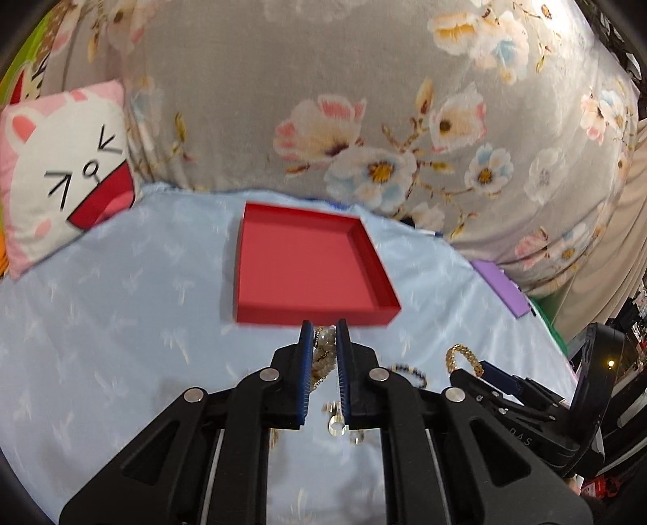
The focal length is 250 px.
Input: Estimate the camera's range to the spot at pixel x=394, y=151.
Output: 51.7 centimetres
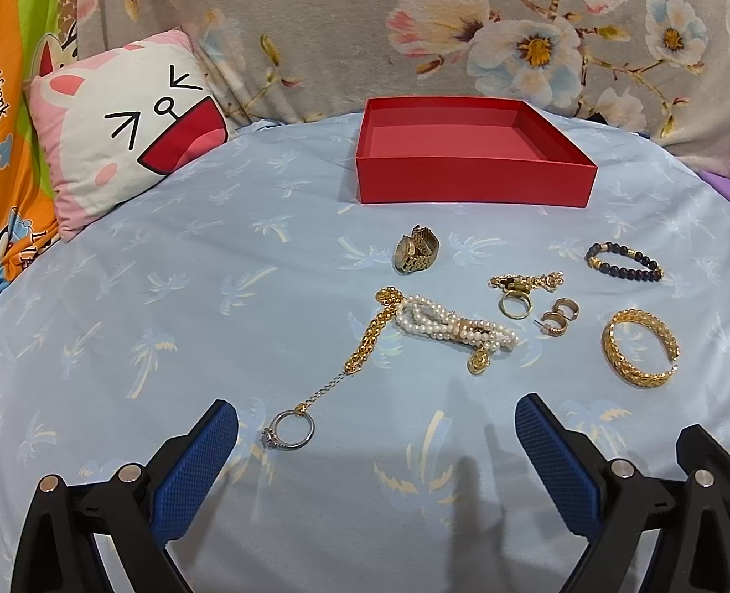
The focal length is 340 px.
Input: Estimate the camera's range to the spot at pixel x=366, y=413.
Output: 15.3 centimetres
